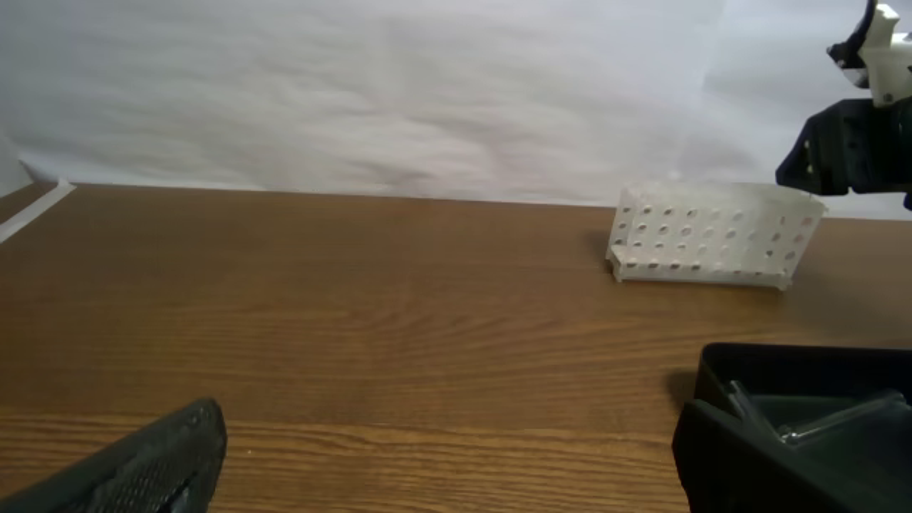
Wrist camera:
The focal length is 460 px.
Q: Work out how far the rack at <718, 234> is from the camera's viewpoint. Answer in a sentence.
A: The rack at <718, 234> appears at a camera distance of 447 millimetres.
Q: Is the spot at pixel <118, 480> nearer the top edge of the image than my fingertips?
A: No.
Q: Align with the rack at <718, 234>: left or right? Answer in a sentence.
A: The rack at <718, 234> is positioned to the gripper's right.
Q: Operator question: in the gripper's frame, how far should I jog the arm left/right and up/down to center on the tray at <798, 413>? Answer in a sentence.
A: The alignment correction needed for the tray at <798, 413> in the end effector's frame is 244 millimetres to the right and 168 millimetres down.
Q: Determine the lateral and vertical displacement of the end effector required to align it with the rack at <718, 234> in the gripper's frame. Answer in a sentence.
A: Aligning the claw with the rack at <718, 234> in the tool frame takes 254 millimetres to the right and 103 millimetres down.
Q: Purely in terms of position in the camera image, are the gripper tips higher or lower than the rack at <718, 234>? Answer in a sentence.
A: In the camera image, the gripper tips appear lower than the rack at <718, 234>.
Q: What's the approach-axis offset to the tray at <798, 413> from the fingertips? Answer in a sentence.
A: Projected onto the approach axis, the distance from the fingertips to the tray at <798, 413> comes to 177 millimetres.
